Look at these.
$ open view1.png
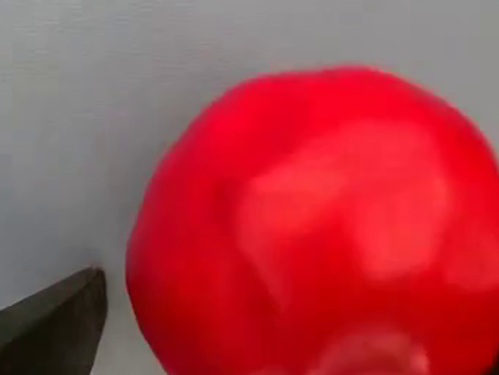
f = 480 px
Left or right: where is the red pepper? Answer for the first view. right
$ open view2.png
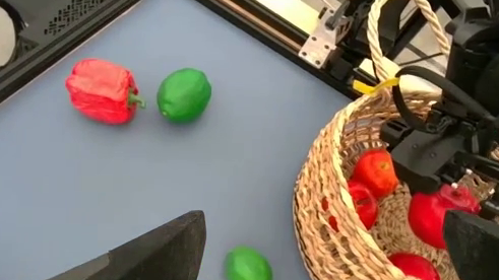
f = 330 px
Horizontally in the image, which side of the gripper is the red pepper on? left
